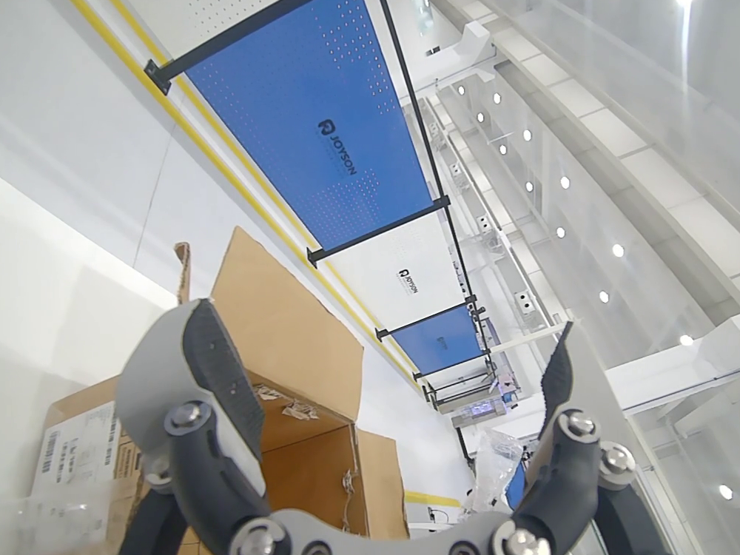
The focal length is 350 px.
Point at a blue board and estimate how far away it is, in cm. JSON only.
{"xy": [303, 91], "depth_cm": 184.4}
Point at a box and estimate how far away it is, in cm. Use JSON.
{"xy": [326, 468], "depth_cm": 50.5}
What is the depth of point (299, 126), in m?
1.993
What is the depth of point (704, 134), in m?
5.453
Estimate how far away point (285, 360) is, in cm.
37.2
